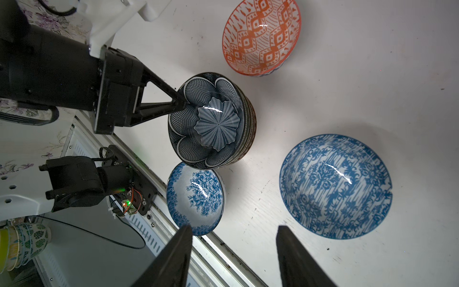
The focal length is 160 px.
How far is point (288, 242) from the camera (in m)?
0.078
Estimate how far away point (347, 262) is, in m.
0.231
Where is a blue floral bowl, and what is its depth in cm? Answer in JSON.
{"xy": [196, 196], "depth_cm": 31.8}
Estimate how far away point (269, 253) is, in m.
0.272
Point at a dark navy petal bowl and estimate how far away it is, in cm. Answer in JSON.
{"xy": [210, 124], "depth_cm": 24.8}
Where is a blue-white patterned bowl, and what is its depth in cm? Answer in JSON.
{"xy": [335, 185], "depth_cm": 23.1}
